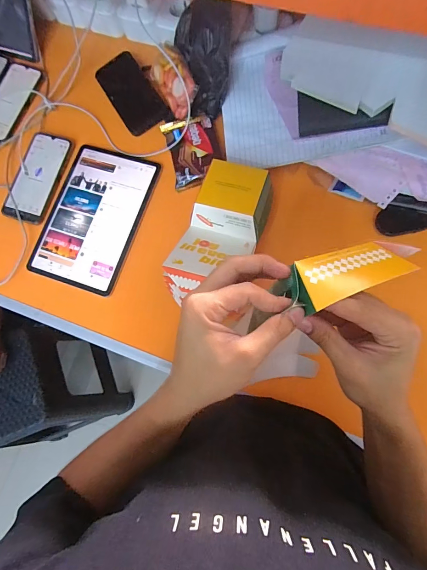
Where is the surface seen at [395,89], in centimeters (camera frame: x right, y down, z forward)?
(24.7, -26.3, 45.0)

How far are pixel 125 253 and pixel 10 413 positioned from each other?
65.2 cm

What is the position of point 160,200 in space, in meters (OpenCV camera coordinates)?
(-0.095, -0.151, 0.603)

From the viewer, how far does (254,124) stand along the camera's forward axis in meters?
0.562

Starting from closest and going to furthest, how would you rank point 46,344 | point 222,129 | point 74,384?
1. point 222,129
2. point 46,344
3. point 74,384

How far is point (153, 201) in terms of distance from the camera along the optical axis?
23.62 inches

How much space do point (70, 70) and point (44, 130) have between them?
0.397 ft

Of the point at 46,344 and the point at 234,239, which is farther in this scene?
the point at 46,344

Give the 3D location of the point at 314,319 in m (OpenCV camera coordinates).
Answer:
(0.082, 0.028, 0.265)

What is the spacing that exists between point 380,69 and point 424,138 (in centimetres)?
11.0

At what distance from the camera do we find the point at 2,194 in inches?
24.63

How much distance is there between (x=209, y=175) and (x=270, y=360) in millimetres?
295

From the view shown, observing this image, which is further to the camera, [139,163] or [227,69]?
[139,163]

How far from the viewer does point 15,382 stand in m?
0.926

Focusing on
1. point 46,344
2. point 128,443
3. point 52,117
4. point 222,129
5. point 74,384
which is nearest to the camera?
point 128,443

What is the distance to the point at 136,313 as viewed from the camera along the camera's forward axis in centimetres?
60.1

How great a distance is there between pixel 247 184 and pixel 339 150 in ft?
0.520

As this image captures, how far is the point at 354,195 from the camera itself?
1.736 feet

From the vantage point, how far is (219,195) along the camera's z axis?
49.6cm

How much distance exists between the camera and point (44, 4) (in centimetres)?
66.2

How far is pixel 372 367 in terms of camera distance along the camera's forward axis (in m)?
0.255

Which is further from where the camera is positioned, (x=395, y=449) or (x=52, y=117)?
(x=52, y=117)

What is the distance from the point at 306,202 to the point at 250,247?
0.135m
